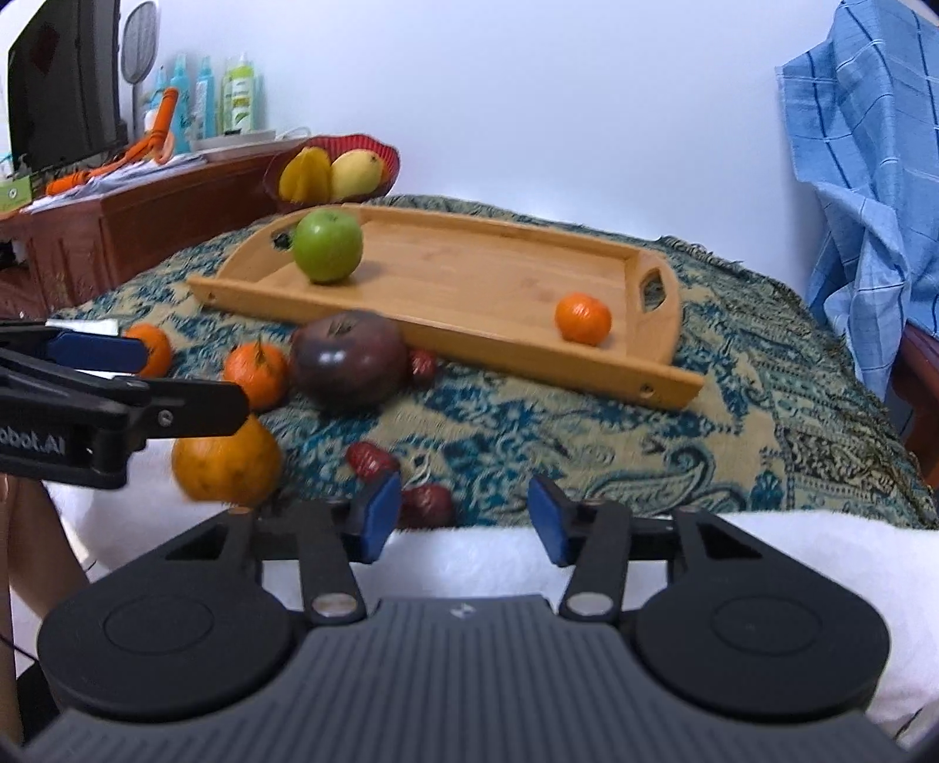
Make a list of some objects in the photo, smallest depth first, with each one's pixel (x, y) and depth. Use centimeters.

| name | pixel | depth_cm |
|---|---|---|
| yellow fruit | [243, 468] | 16.5 |
| dark red berry | [426, 506] | 17.8 |
| dark red berry | [367, 460] | 19.5 |
| dark purple fruit | [353, 361] | 21.8 |
| orange fruit | [261, 369] | 22.9 |
| orange fruit | [158, 344] | 24.3 |
| dark red berry | [423, 364] | 24.6 |
| orange fruit | [580, 317] | 26.6 |
| green apple | [327, 245] | 31.6 |
| wooden tray | [485, 293] | 34.2 |
| yellow fruit | [305, 179] | 55.2 |
| yellow fruit | [356, 172] | 56.9 |
| spray bottle | [181, 122] | 57.5 |
| spray bottle | [205, 100] | 62.5 |
| spray bottle | [243, 94] | 67.0 |
| red fruit bowl | [335, 146] | 69.3 |

